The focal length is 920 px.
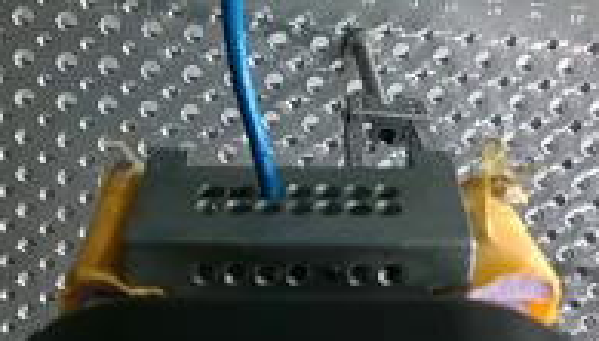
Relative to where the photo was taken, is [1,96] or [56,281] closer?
[1,96]

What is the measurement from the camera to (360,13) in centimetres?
43.2

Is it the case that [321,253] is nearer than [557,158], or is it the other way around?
[321,253]

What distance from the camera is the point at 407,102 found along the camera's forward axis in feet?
1.479

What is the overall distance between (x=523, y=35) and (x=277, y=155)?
0.435ft

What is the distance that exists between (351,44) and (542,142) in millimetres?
110

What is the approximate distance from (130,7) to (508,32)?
179 millimetres

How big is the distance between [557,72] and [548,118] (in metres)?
0.024

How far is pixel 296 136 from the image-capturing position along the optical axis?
456 millimetres

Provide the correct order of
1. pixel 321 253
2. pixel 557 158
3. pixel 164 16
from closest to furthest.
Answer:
pixel 321 253
pixel 164 16
pixel 557 158

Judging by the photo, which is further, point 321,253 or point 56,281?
point 56,281

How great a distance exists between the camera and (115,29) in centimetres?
43.5

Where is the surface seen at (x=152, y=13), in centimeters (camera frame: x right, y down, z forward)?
(-6.9, -7.4, 43.0)

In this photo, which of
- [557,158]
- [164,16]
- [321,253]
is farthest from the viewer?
[557,158]

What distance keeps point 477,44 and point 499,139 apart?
0.161 feet

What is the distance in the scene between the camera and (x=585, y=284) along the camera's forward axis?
49.2 centimetres

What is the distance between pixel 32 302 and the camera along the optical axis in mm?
490

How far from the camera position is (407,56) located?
44.1 centimetres

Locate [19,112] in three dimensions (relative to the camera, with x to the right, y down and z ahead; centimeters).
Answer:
(-13.6, -2.8, 44.8)

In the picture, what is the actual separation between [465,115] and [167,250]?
35.6 centimetres

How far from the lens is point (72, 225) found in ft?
1.550

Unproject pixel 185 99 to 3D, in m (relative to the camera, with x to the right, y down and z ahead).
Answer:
(-0.055, -0.034, 0.447)

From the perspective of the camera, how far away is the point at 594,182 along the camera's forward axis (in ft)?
1.538
